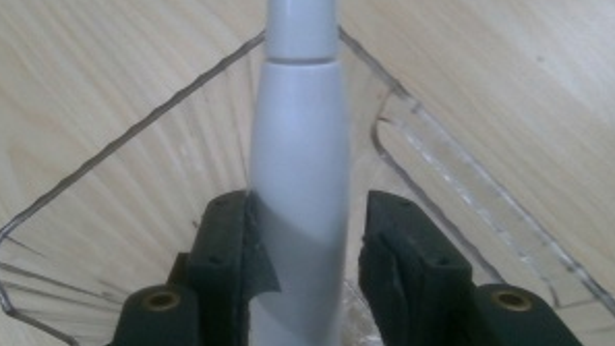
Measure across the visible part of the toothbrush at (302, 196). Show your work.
Actual size ≈ 1.8 cm
Opposite edges: (255, 196), (346, 196)
Size in the image = 346 − 255 = 91 px
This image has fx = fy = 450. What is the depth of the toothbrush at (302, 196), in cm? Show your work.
Distance from the camera = focal length × actual size ÷ size in the image = 450 × 1.8 ÷ 91 = 8.9 cm
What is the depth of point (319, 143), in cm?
8.3
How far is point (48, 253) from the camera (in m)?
0.203
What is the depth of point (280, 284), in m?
0.093
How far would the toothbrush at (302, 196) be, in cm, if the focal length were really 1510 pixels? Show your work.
Distance from the camera = focal length × actual size ÷ size in the image = 1510 × 1.8 ÷ 91 = 29.9 cm
